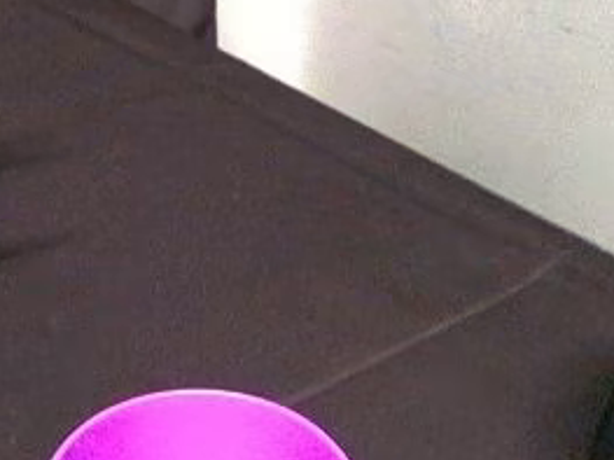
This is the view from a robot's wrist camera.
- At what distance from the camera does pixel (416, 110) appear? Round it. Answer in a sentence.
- Along the camera's viewing axis, pixel (416, 110) is 0.95 m out.
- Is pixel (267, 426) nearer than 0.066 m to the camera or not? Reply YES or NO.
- NO.
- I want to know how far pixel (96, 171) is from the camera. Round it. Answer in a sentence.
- The camera depth at pixel (96, 171) is 0.51 m.
